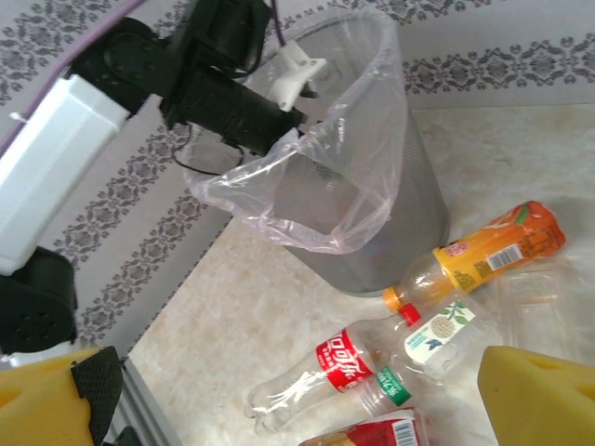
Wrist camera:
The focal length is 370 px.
Does the camera see the spot at (73, 166) at a greater distance than the spot at (461, 298)? Return JSON. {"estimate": false}
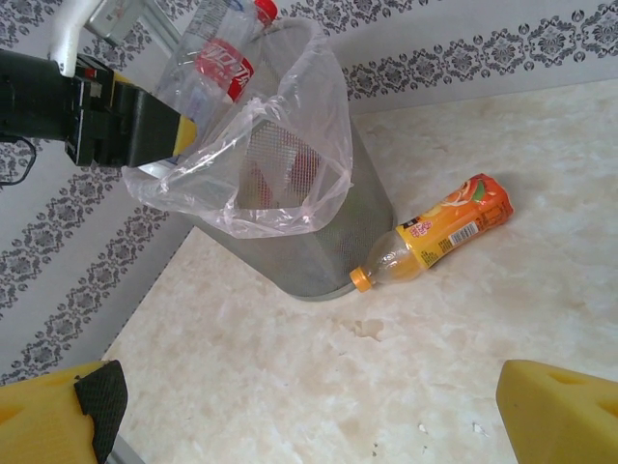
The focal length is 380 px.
Does the camera see the spot at (573, 146) at a greater distance than the spot at (244, 333)? Return JSON. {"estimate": false}
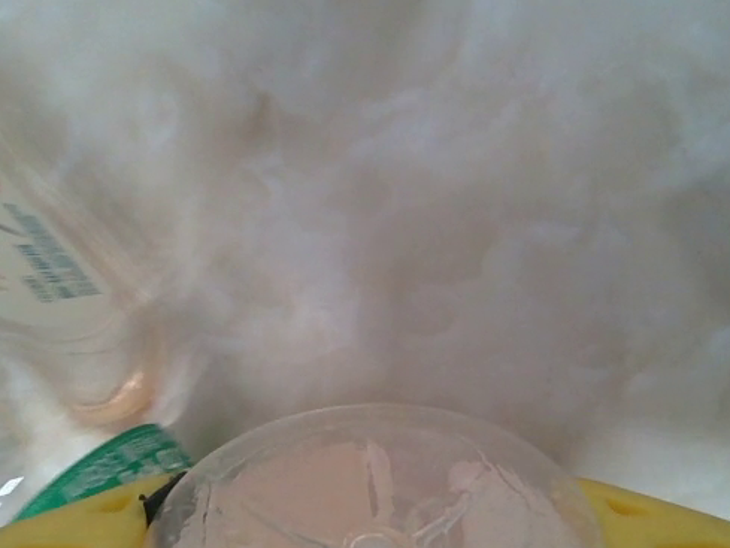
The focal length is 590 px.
Does the camera see the spot at (600, 312) at a greater distance than the spot at (32, 241)? Return JSON. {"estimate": false}
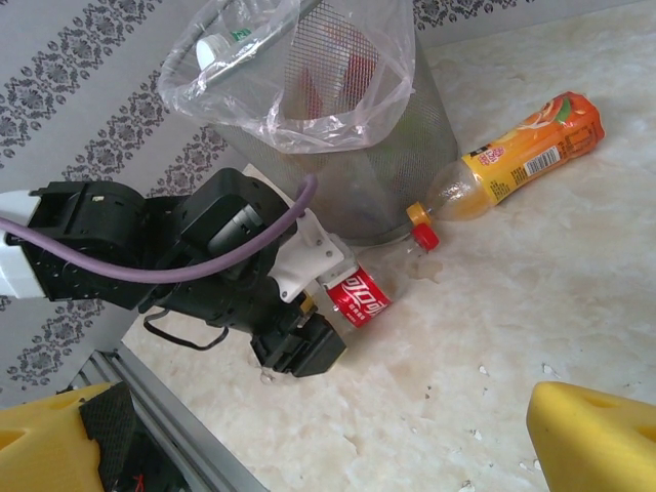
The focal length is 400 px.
Does the camera see the spot at (115, 15) at a greater distance than the spot at (275, 181)? Return JSON. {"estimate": true}
